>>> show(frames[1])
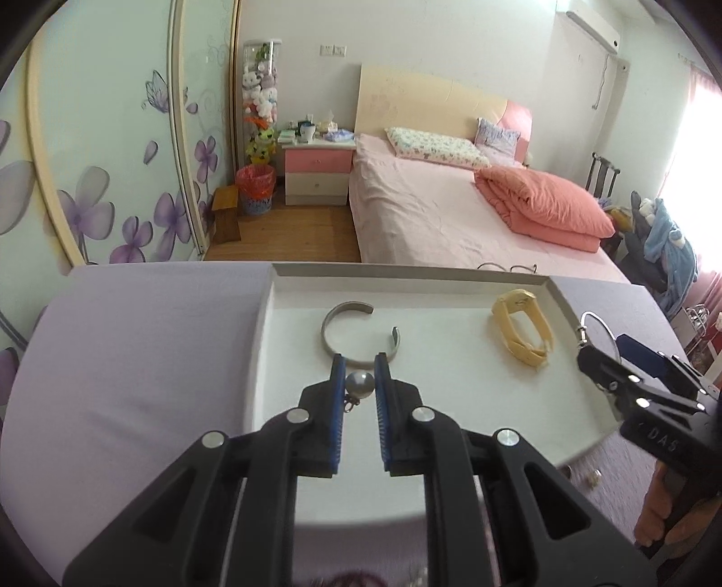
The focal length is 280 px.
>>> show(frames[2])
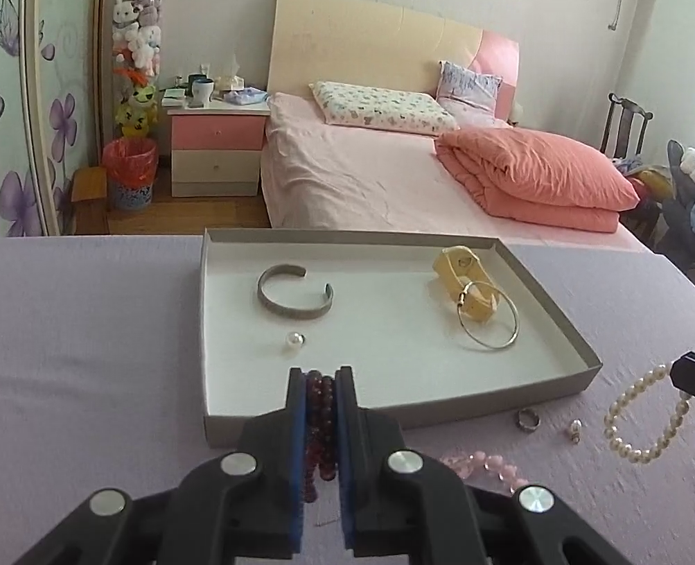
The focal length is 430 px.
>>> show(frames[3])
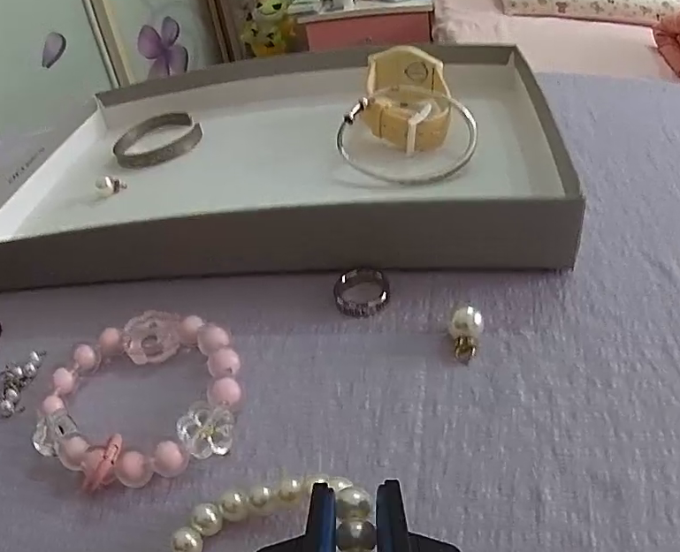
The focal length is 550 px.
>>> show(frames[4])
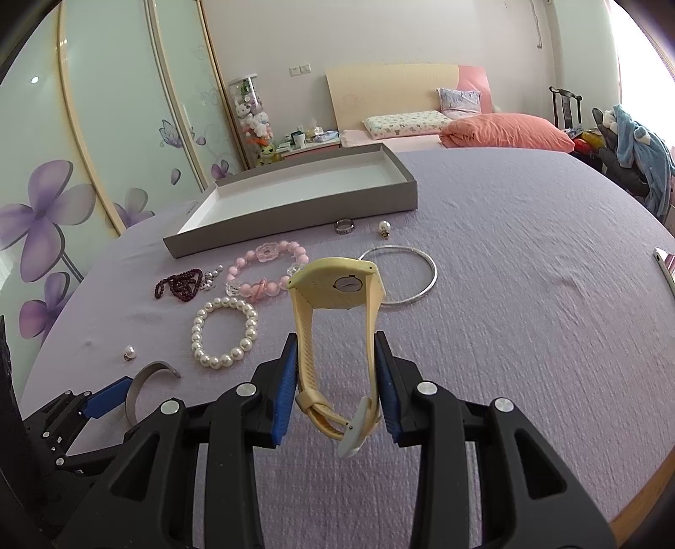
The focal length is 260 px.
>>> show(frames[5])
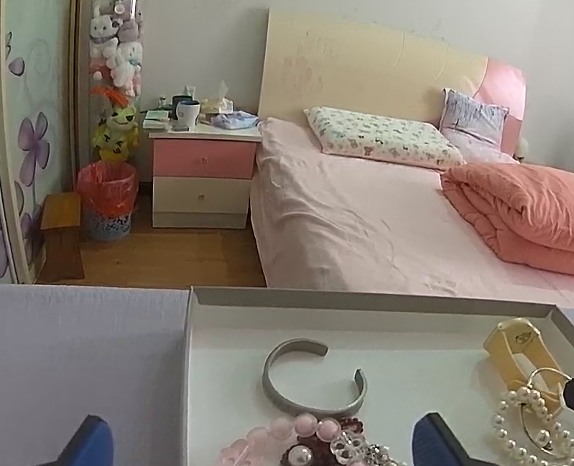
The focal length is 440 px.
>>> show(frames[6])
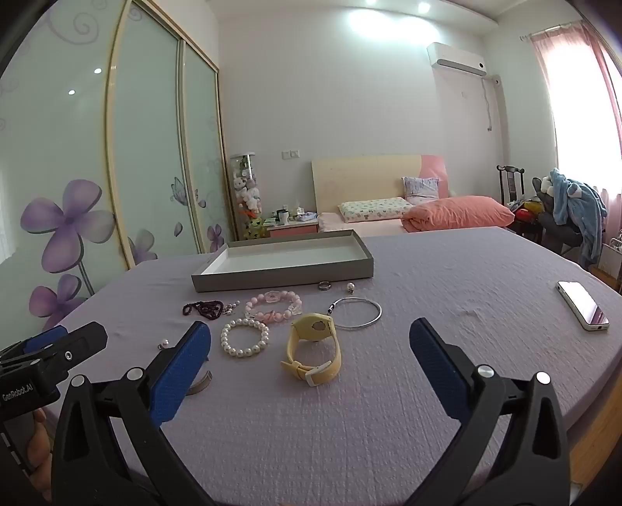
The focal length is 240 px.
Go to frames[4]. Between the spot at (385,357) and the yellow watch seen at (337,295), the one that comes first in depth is the spot at (385,357).
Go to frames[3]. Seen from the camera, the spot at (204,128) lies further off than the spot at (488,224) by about 0.17 metres.
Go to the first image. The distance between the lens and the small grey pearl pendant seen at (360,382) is 0.12 metres.
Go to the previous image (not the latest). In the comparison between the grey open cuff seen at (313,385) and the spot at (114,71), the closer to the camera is the grey open cuff seen at (313,385).
